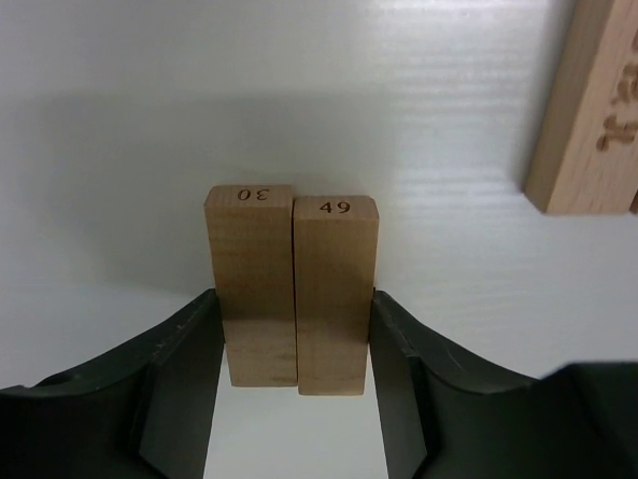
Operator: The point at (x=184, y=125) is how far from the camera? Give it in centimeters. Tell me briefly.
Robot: Close to 11.9cm.
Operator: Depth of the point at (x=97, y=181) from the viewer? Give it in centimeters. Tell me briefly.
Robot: Somewhere near 12.7cm.
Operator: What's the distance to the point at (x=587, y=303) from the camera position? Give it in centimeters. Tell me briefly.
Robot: Somewhere near 15.8cm.
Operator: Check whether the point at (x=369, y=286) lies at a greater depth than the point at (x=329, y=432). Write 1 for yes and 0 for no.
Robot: 0
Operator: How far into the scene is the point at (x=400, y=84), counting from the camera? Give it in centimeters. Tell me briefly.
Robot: About 11.4cm.
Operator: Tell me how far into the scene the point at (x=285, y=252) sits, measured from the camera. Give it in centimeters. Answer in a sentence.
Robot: That's 12.5cm.
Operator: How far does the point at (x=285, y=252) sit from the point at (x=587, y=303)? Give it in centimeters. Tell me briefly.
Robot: Roughly 11.8cm.
